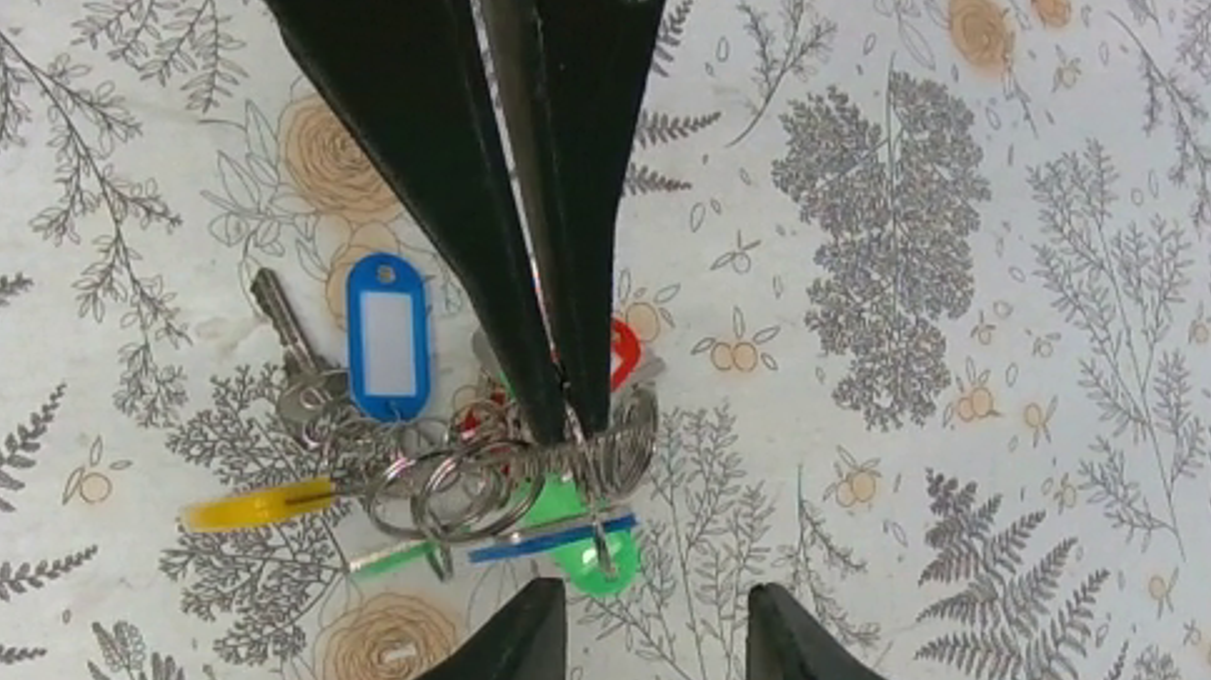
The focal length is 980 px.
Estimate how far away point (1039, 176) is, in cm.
37.2
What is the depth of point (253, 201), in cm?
27.1
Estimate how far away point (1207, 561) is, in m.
0.391
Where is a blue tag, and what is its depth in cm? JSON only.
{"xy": [386, 303], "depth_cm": 27.8}
